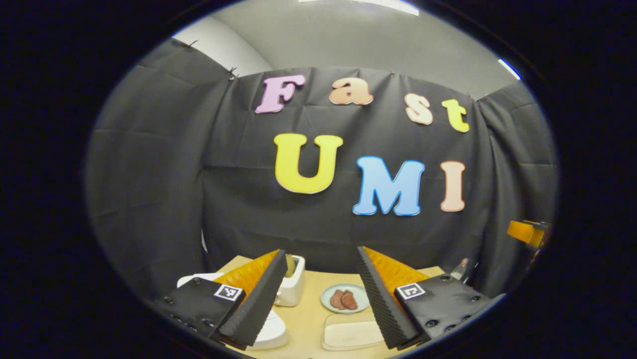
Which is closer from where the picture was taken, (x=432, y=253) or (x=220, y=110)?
(x=432, y=253)

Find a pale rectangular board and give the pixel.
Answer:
(350, 334)

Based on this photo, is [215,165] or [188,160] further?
[215,165]

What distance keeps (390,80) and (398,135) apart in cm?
36.4

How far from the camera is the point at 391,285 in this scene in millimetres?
65

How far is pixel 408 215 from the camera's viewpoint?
607mm

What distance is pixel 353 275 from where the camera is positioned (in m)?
0.626

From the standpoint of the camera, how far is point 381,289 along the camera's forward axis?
0.062m

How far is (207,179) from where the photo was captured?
0.700 meters

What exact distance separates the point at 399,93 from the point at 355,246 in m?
0.859

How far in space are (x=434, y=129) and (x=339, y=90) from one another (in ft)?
1.693

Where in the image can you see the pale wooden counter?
(308,319)

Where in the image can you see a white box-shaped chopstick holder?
(293, 284)

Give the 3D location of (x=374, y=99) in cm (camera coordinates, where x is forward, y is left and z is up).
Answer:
(63.0, -25.9, 43.4)

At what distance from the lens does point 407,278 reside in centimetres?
6.9

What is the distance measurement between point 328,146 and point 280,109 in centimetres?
32.8

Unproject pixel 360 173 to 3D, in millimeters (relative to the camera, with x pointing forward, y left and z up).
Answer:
(638, -168, 36)

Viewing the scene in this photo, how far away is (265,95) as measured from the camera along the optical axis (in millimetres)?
700

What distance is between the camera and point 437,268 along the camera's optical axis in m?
0.559
